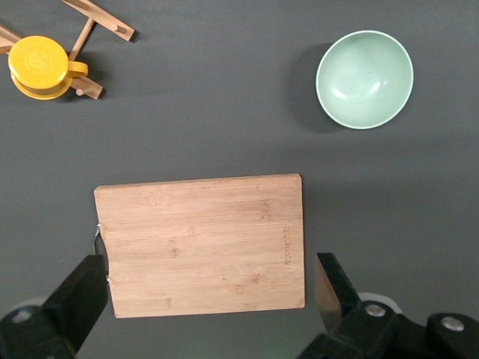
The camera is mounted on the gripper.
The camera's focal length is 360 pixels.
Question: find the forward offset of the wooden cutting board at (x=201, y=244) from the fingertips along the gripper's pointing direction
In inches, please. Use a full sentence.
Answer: Along where the gripper points, the separation between its tips and the wooden cutting board at (x=201, y=244) is 16.2 inches.

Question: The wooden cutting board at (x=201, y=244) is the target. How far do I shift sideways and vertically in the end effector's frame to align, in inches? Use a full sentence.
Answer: To line the gripper up with the wooden cutting board at (x=201, y=244) in its own frame, it should move 1.7 inches to the left and 5.6 inches down.

